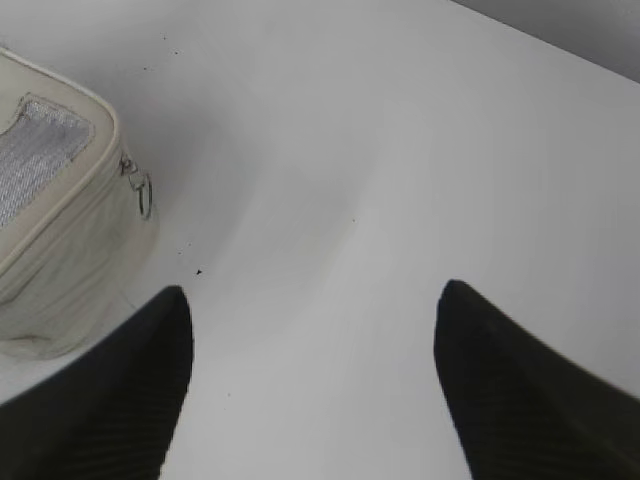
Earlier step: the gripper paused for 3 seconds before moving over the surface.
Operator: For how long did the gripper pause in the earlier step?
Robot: The gripper paused for 3 seconds.
Operator: So how far away from us is point (32, 106) in this picture?
Robot: I'd say 249 millimetres.
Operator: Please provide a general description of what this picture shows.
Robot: The picture shows two dark, blurry gripper fingers above a pale surface, with a beige-grey zippered fabric pouch partly visible at the left edge.
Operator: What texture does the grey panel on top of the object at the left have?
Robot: The grey panel has a fine mesh texture.
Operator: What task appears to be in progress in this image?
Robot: The gripper appears to be positioned near a fabric pouch, possibly to handle it, although the exact task is not clear.
Operator: How far do you reckon point (399, 90) is from the bag at (60, 230)?
Robot: I'd say 301 millimetres.
